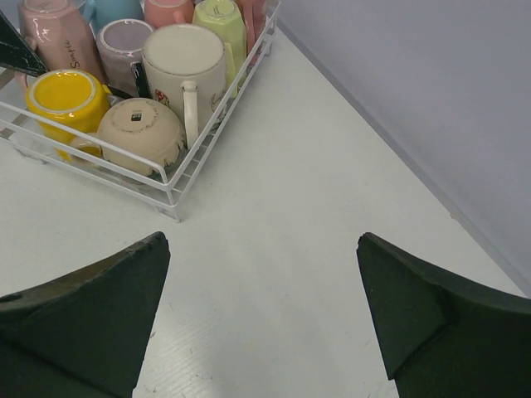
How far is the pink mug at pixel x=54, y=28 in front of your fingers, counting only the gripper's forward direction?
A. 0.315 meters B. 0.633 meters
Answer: A. 0.315 meters
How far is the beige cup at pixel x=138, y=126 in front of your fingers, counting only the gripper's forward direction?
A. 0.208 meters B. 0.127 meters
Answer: A. 0.208 meters
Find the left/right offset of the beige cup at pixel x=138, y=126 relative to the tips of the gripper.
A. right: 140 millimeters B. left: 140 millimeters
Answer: B. left: 140 millimeters
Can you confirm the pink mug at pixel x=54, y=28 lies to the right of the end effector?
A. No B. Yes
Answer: A. No
